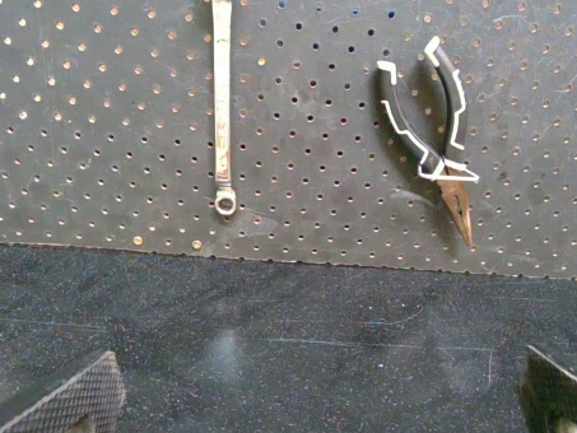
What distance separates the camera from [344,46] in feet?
0.985

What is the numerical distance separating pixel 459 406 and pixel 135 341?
0.223 meters

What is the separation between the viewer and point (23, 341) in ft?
0.953

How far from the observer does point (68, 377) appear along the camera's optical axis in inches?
3.30

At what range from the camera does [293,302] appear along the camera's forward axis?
1.107 ft

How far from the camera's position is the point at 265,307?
331mm

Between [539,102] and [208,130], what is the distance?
259 mm

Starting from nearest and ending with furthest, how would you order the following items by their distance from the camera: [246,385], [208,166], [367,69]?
[246,385], [367,69], [208,166]

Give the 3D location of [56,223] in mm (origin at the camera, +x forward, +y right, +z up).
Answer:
(373, -203, -6)

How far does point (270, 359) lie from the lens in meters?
0.286

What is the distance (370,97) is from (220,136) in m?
0.121

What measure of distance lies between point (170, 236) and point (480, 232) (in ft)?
0.914

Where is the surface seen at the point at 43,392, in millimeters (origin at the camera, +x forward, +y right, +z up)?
(78, -45, -33)

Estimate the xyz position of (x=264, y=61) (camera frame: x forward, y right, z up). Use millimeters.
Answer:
(307, -17, 114)

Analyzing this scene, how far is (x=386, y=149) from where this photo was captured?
1.089ft

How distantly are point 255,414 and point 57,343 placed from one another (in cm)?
14.8

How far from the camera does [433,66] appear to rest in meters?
0.303

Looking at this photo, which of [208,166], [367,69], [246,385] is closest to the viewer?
[246,385]

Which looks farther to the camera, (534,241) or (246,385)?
(534,241)

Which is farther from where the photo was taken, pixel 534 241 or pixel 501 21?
pixel 534 241

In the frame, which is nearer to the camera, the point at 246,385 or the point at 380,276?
the point at 246,385

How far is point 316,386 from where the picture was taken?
26.8 cm

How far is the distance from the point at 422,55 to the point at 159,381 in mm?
291
